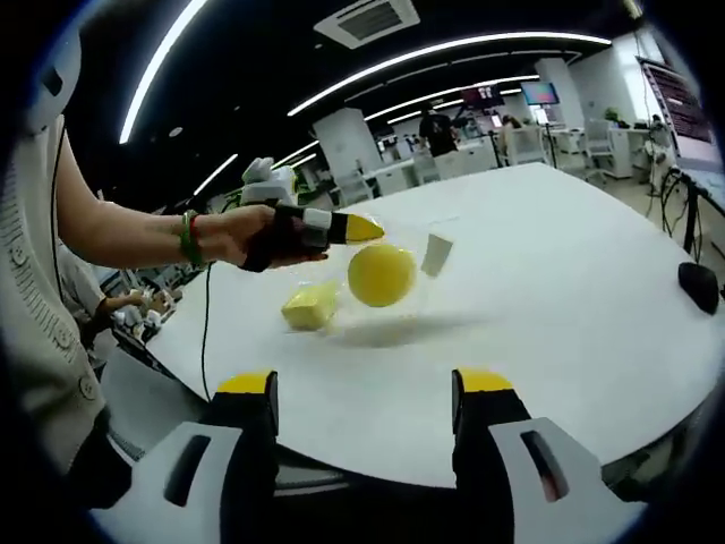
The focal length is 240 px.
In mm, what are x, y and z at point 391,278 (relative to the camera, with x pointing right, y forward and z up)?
(32, 282, -12)

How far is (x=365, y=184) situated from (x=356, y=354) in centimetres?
343.7

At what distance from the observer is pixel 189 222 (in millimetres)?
218

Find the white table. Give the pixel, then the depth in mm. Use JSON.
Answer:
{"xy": [544, 295], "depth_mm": 236}

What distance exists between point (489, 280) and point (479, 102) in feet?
11.45

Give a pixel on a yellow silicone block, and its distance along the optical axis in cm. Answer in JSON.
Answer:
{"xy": [310, 307], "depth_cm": 36.6}

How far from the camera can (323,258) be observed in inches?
12.25

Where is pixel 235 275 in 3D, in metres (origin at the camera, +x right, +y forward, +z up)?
(-0.599, 0.997, -0.036)

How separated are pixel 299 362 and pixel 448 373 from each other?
0.20 meters

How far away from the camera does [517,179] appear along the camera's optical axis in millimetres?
698

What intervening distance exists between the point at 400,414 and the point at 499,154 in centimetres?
348.0

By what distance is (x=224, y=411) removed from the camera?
6.5cm

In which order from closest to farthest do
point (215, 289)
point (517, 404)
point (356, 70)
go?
1. point (517, 404)
2. point (215, 289)
3. point (356, 70)

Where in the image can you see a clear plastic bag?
(421, 252)

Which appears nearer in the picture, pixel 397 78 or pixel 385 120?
pixel 397 78

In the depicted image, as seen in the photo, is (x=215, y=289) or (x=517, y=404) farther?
(x=215, y=289)

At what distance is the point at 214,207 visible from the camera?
4.86 metres

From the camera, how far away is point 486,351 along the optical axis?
0.21 metres

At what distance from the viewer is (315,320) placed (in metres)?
0.37

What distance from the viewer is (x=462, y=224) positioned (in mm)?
521
